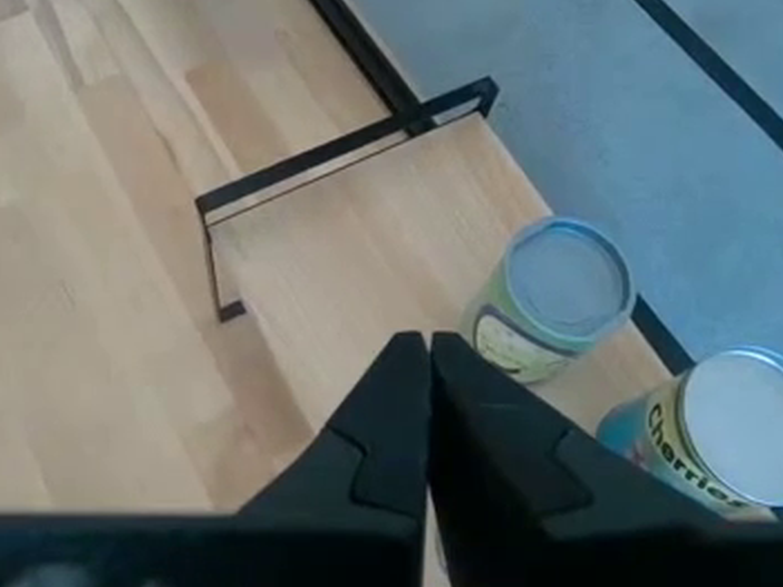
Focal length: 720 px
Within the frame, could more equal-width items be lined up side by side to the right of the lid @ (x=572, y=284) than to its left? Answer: no
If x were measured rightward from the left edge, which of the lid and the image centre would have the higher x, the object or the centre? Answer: the object
